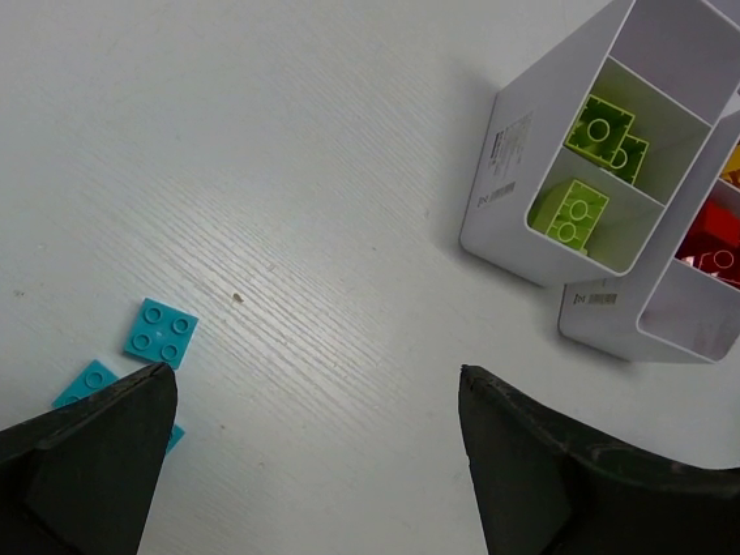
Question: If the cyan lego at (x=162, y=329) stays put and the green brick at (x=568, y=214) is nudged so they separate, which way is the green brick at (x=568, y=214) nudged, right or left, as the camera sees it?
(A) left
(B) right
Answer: (B) right

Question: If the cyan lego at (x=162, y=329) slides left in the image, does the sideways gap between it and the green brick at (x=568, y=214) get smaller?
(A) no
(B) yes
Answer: (A) no

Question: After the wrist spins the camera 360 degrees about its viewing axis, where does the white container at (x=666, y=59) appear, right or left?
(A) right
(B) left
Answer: (A) right

